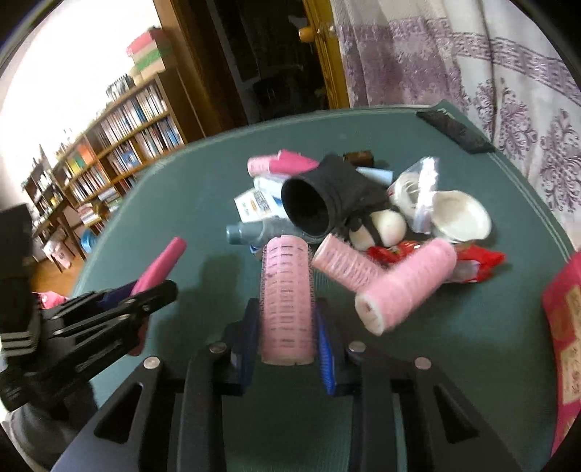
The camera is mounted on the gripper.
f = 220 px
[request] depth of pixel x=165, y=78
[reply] It's roughly 863 mm from the lens.
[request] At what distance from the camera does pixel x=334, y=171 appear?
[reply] Roughly 163 mm.
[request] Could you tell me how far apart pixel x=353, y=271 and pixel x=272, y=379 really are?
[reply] I get 91 mm.
